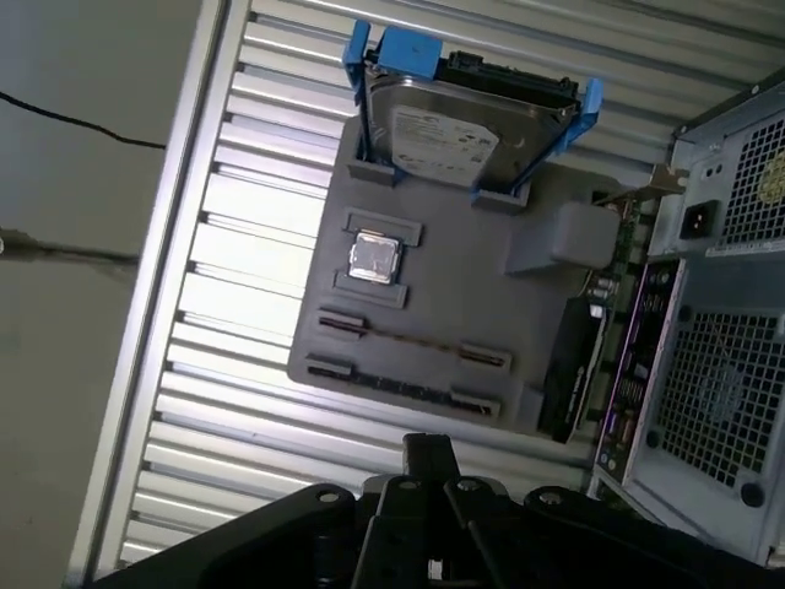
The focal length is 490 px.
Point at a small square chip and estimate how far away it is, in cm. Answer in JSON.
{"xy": [374, 258], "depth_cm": 35.2}
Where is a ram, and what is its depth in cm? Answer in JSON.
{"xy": [405, 388], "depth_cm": 36.3}
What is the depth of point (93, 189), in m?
1.144
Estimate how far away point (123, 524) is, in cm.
37.1
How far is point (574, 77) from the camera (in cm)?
37.2
